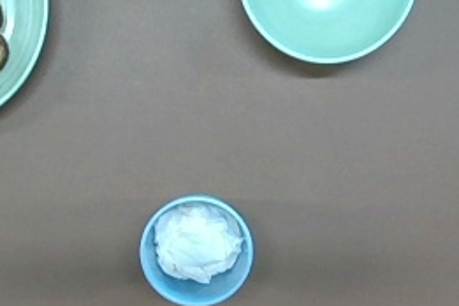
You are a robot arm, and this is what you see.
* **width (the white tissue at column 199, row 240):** 7 cm
